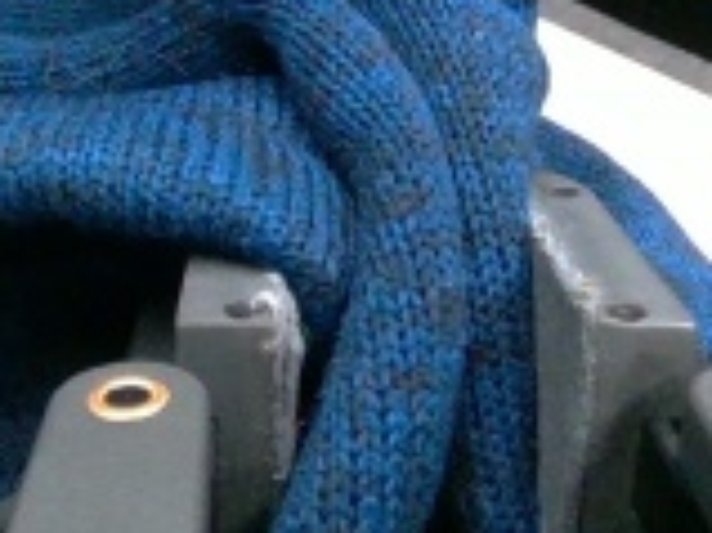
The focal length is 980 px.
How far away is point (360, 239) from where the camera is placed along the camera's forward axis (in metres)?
0.086

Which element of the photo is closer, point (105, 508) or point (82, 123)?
point (105, 508)

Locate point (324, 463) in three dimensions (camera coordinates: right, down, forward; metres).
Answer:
(-0.003, 0.016, 0.079)

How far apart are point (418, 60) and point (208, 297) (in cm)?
3.3

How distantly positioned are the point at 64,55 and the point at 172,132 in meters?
0.016

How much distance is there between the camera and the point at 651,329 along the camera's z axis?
0.251ft

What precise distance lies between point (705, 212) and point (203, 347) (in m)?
0.444

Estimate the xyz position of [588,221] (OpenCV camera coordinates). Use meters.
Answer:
(0.021, -0.004, 0.092)

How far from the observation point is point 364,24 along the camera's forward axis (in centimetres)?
9.0

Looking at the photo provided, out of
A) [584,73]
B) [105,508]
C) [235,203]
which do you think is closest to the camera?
[105,508]

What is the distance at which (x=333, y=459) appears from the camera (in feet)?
0.260

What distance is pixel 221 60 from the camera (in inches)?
3.67

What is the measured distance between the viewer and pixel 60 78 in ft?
0.305

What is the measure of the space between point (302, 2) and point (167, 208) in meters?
0.024

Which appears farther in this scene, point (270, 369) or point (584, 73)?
point (584, 73)

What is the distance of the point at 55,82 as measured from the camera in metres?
0.093

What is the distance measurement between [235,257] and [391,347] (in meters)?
0.015

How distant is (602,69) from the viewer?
554 millimetres

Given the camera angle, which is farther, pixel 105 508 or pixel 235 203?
pixel 235 203

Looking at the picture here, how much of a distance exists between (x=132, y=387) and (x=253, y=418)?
0.036 feet

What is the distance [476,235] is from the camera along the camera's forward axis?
3.55 inches

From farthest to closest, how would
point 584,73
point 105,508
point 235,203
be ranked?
point 584,73
point 235,203
point 105,508

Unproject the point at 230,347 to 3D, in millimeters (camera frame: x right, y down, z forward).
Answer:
(-10, 6, 77)
